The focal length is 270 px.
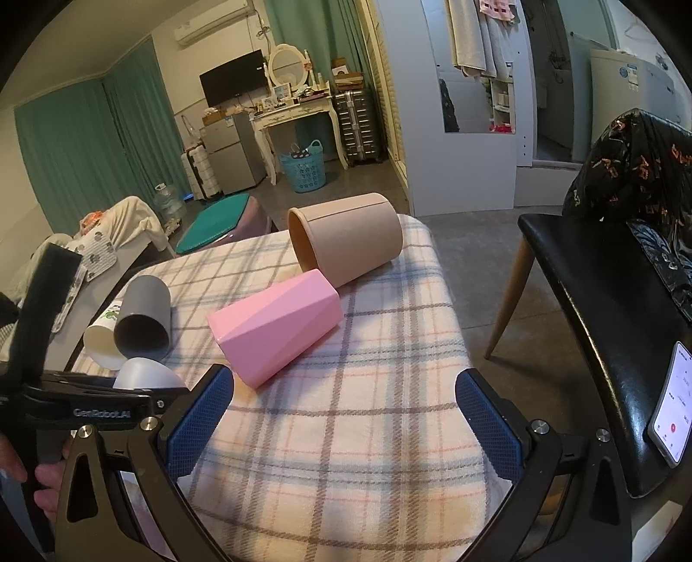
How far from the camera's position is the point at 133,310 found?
8.37 inches

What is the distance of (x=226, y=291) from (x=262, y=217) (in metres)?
0.43

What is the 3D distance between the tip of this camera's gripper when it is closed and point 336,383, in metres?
0.07

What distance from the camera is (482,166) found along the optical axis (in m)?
1.11

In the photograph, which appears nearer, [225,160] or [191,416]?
[191,416]

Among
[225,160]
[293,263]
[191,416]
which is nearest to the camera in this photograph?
[191,416]

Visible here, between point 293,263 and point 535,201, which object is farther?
point 535,201

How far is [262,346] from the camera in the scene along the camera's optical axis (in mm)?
174

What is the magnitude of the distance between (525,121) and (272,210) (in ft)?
5.74

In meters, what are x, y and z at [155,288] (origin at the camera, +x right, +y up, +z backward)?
(-0.231, 0.003, -0.263)

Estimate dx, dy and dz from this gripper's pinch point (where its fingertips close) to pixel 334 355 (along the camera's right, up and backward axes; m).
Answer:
(-0.010, -0.015, -0.079)

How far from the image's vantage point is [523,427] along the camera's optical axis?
2.40 inches

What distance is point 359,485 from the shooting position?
5.10 inches

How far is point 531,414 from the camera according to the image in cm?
55.0

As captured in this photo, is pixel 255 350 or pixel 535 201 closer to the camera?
pixel 255 350

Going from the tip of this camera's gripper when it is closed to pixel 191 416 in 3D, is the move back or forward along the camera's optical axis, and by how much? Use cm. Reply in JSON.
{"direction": "back", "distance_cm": 5.9}

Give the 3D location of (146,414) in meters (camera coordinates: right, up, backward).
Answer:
(-0.111, -0.069, -0.105)

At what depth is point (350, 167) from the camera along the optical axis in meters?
2.22

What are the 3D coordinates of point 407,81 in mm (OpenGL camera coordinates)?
(263, 904, -866)

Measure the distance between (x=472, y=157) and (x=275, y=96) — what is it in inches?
78.48

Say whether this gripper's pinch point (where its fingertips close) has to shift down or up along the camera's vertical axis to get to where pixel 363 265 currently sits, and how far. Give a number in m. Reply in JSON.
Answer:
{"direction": "up", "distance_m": 0.059}

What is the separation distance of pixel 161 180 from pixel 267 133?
70.10 inches

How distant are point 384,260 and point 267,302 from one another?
0.12m

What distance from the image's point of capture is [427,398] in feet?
0.54

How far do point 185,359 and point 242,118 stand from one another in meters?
2.71

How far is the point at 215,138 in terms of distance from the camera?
2.05 m

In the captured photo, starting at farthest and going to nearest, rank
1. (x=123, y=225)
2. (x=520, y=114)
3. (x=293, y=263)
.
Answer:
(x=123, y=225) > (x=520, y=114) > (x=293, y=263)
